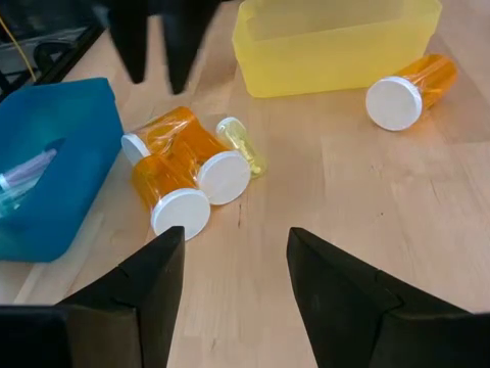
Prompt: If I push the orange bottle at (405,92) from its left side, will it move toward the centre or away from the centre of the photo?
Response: away from the centre

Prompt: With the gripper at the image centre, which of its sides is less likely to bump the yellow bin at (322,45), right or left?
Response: left

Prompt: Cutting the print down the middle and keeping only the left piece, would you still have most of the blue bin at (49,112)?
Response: yes

